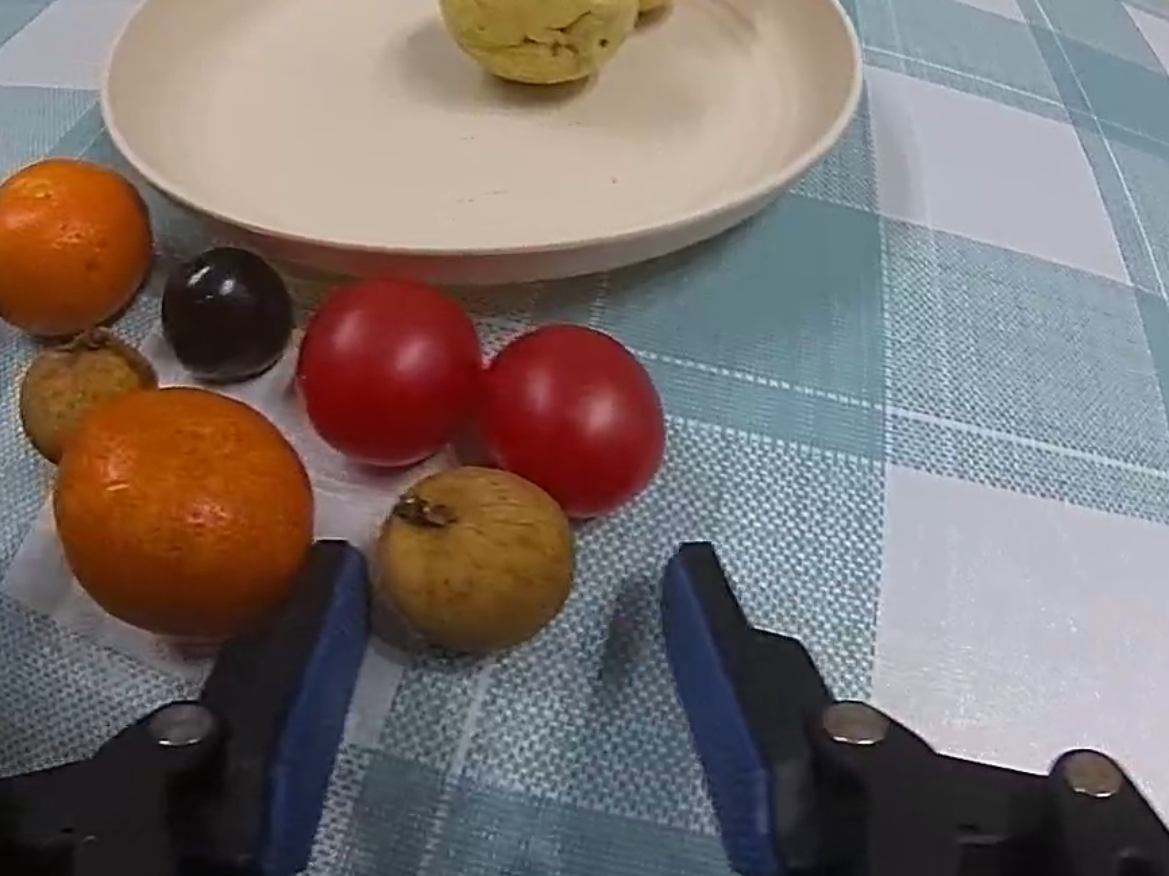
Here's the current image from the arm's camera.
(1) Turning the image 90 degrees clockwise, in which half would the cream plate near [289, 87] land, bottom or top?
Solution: Top
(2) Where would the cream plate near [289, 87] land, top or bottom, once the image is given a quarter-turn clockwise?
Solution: Top
